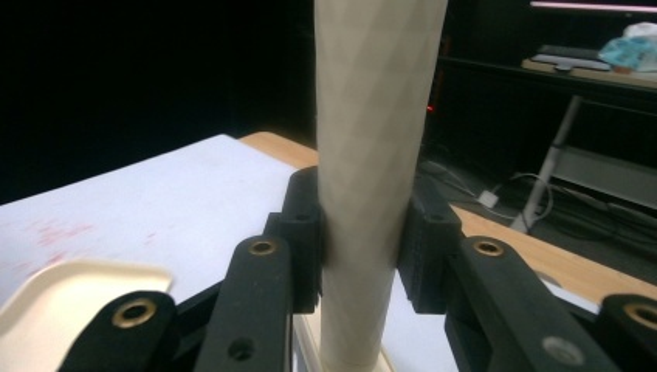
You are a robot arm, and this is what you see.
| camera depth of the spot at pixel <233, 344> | 4.9 centimeters. |
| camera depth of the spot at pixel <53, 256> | 34.8 centimeters. |
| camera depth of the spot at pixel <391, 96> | 6.4 centimeters. |
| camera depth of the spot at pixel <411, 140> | 7.2 centimeters. |
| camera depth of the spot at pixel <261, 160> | 54.6 centimeters. |
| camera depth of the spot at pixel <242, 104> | 152.4 centimeters. |
